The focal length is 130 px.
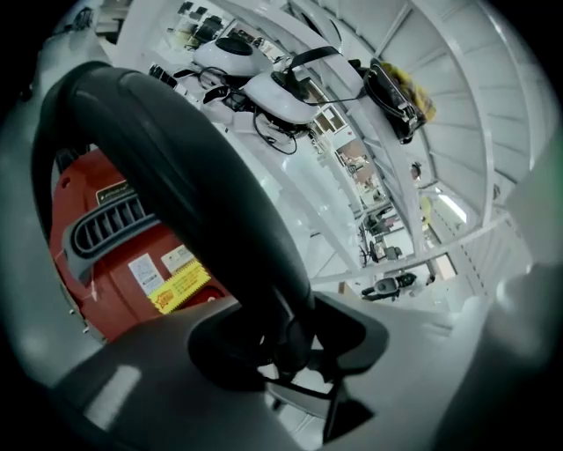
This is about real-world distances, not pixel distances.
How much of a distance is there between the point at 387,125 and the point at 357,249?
0.723 metres

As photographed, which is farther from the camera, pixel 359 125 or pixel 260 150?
pixel 359 125

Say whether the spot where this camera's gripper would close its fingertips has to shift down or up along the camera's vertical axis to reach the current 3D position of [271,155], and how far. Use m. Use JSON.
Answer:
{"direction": "up", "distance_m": 0.316}

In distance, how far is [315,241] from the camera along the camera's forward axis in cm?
141.3

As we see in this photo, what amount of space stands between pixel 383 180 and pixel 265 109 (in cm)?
94.8

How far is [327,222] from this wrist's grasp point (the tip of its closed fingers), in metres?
0.521

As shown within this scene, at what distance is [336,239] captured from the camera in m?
0.603

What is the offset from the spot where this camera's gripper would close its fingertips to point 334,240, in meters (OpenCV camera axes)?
(0.234, 0.021, 0.501)

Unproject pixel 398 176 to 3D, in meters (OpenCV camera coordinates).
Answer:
(0.383, -0.165, 0.350)

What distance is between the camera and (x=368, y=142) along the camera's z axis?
63.5 cm

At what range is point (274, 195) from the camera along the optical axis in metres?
1.194

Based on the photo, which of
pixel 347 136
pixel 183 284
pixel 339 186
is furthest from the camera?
pixel 347 136

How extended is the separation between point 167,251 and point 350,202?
1271mm

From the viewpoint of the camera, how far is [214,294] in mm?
122

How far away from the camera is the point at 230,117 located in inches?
14.59

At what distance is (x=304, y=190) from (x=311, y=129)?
13.88 inches

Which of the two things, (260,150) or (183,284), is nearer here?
(183,284)

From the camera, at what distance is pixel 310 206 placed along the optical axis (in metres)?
0.537

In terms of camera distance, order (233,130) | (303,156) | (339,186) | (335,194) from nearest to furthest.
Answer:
1. (233,130)
2. (303,156)
3. (335,194)
4. (339,186)

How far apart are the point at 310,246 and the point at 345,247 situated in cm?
67.9

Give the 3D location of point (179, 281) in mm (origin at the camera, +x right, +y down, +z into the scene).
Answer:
(-100, 54, 102)

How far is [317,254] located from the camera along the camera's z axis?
1.341m

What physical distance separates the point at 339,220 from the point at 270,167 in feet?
1.629

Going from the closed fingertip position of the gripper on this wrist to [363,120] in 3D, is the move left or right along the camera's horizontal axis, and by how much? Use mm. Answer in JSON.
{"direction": "right", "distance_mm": 411}

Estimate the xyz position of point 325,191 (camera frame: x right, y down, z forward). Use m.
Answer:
(0.239, -0.198, 0.743)

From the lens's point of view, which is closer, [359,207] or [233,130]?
[233,130]

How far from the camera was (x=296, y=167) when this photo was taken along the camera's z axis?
0.572 meters
